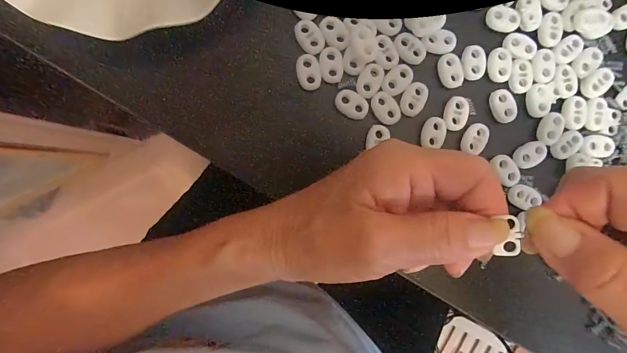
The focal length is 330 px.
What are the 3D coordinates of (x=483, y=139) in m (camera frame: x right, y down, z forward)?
(0.113, -0.025, 0.217)

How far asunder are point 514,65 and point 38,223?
113.4cm

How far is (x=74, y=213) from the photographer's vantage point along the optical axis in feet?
3.18

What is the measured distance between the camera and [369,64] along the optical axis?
0.697 feet

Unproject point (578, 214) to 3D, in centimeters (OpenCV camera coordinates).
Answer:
(11.0, 1.6, 13.5)

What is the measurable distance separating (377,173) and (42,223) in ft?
3.60

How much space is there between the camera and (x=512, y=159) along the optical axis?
219mm

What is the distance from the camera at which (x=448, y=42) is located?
0.22 m

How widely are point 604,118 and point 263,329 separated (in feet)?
0.97

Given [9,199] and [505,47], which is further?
[9,199]

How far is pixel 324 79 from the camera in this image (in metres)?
0.21

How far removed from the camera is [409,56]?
0.21 meters

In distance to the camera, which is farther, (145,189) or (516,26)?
(145,189)

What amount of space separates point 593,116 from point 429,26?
0.13 meters

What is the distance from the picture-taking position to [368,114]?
8.43 inches

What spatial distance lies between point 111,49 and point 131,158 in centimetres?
94.8

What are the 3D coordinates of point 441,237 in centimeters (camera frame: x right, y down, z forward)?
(5.3, 2.5, 13.6)

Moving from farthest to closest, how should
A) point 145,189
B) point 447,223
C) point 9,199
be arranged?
1. point 145,189
2. point 9,199
3. point 447,223

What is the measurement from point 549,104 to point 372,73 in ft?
0.40

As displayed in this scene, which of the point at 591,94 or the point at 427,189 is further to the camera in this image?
the point at 591,94

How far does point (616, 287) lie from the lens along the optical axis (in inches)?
4.64

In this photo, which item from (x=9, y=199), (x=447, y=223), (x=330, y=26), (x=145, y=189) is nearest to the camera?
(x=447, y=223)

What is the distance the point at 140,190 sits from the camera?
107.9cm
